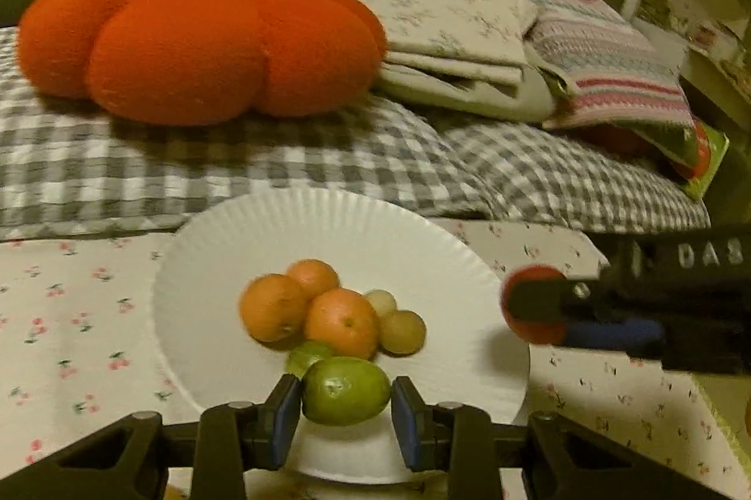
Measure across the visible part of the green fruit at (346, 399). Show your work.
Actual span ≈ 2.5 cm
Edge pixels: (346, 357), (346, 426)
Span in pixels = 426 - 357 = 69 px
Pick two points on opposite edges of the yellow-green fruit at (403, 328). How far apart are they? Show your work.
Actual span ≈ 2.6 cm
Edge pixels: (403, 310), (403, 355)
Span in pixels = 355 - 310 = 45 px
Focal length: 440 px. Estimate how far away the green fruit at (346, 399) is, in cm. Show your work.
Depth = focal length * actual span / span in pixels = 440 * 2.5 / 69 = 15.9 cm
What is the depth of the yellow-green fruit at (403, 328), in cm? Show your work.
Depth = focal length * actual span / span in pixels = 440 * 2.6 / 45 = 25.4 cm
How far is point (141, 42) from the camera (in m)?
0.233
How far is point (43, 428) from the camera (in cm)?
17.1
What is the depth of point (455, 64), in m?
0.481
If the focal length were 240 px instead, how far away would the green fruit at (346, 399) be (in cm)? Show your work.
Depth = focal length * actual span / span in pixels = 240 * 2.5 / 69 = 8.7 cm
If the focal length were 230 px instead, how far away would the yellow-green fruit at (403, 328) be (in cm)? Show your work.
Depth = focal length * actual span / span in pixels = 230 * 2.6 / 45 = 13.3 cm
